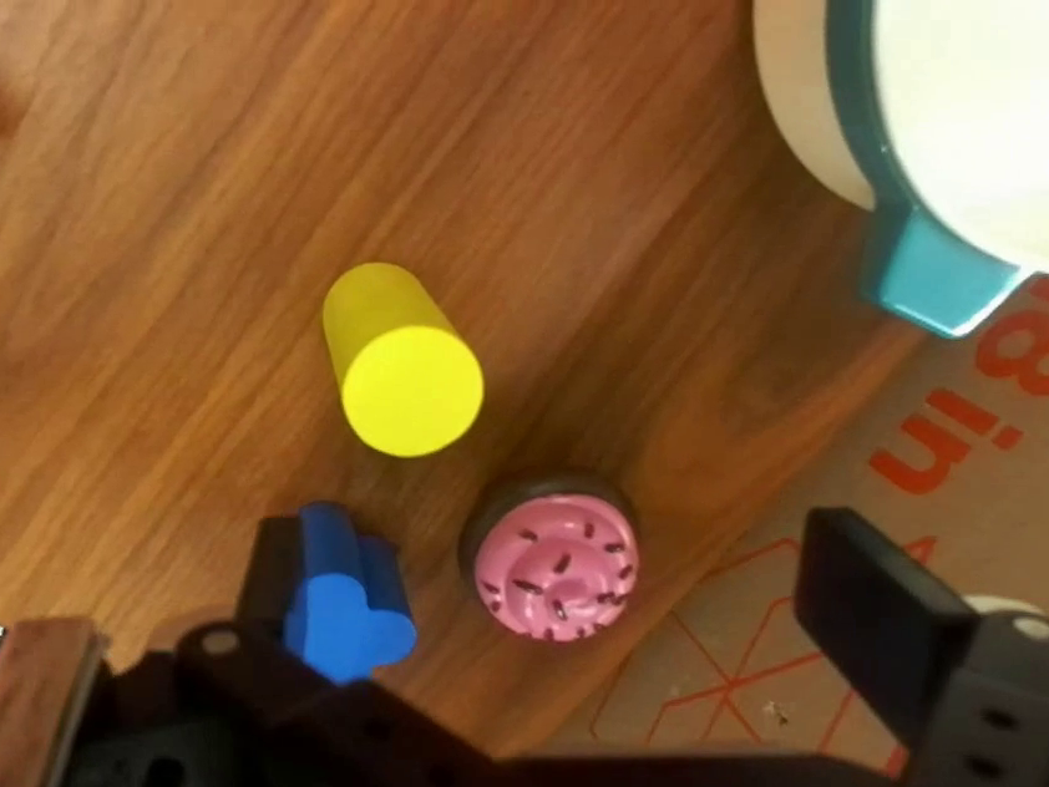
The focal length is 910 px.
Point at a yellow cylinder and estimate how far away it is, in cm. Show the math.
Position in the image: (406, 362)
Endpoints: (341, 401), (448, 321)
Apparent size = √((448 - 341)² + (401 - 321)²) = 134 px
True size ≈ 2.7 cm
Distance from the camera = focal length × true size / apparent size = 910 × 2.7 / 134 = 18.3 cm
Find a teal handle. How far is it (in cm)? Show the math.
Position in the image: (932, 278)
Endpoints: (868, 239), (994, 309)
Apparent size = √((994 - 868)² + (309 - 239)²) = 144 px
True size ≈ 3.0 cm
Distance from the camera = focal length × true size / apparent size = 910 × 3.0 / 144 = 19.0 cm
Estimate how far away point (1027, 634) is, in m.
0.12
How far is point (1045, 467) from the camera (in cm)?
25.1
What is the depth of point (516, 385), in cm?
26.4
